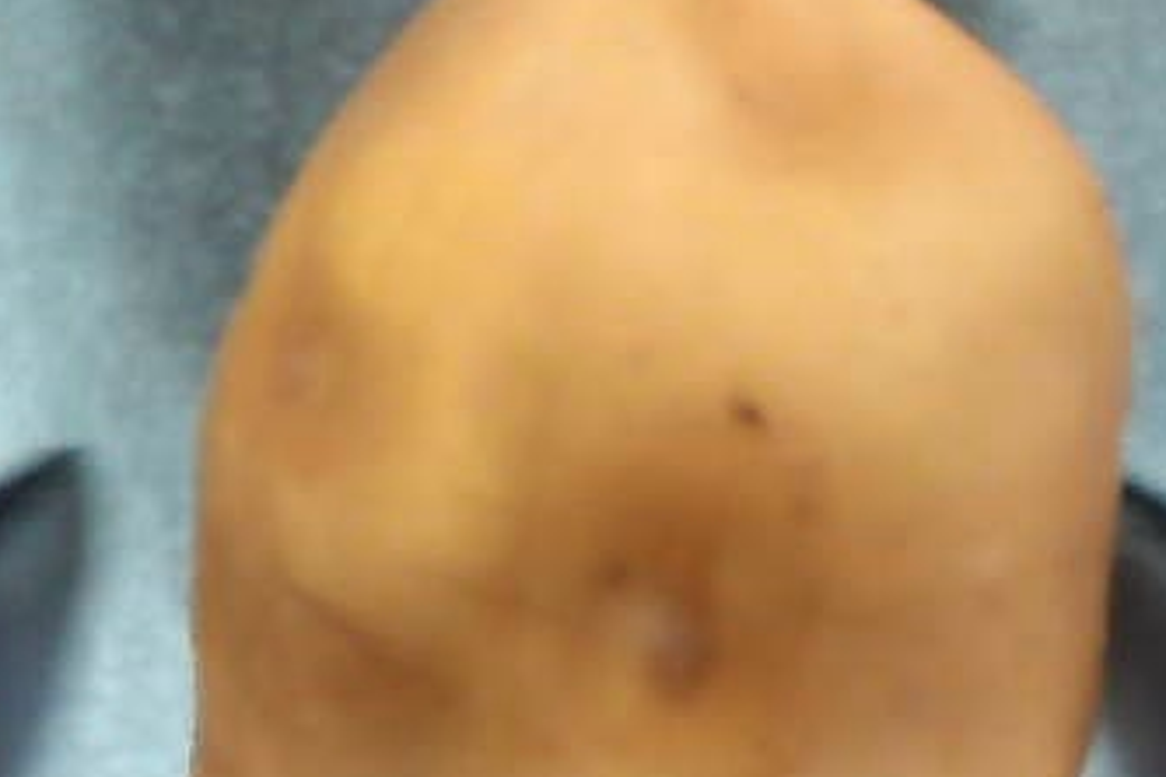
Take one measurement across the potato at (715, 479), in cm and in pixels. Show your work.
Real span ≈ 6.2 cm
Opposite edges: (203, 450), (1115, 503)
Apparent span = √((1115 - 203)² + (503 - 450)²) = 914 px
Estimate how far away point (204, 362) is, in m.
0.154
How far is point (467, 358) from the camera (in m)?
0.093
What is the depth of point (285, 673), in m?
0.098
